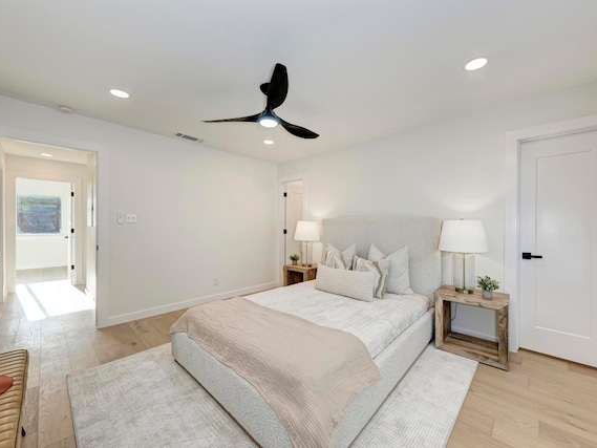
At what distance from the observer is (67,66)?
2165 mm

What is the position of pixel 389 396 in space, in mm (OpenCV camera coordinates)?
(680, 1271, 1912)

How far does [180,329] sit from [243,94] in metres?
2.18

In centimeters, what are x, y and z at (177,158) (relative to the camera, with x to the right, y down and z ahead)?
(-174, -95, 395)

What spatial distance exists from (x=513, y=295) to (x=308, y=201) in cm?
302

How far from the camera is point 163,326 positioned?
11.0 feet

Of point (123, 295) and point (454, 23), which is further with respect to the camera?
point (123, 295)

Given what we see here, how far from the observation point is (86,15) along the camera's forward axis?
1.63 m

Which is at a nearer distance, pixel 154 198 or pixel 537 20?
pixel 537 20

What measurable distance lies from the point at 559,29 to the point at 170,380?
12.1 feet

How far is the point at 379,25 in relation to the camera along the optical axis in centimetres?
159

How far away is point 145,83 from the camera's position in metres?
2.37

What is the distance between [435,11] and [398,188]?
2.14m

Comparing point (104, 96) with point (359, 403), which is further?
point (104, 96)

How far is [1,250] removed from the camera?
3891mm

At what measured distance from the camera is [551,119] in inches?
90.9

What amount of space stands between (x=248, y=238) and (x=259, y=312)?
269cm

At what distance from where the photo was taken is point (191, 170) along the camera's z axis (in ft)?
13.4

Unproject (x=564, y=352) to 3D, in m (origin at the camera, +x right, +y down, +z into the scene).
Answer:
(2.50, 1.20, 2.33)

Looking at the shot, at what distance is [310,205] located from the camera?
4.53 meters

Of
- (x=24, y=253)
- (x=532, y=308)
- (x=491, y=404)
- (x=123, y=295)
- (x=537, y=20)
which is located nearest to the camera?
(x=537, y=20)

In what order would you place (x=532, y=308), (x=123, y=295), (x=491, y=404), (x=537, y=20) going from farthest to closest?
1. (x=123, y=295)
2. (x=532, y=308)
3. (x=491, y=404)
4. (x=537, y=20)

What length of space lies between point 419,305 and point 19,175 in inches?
270
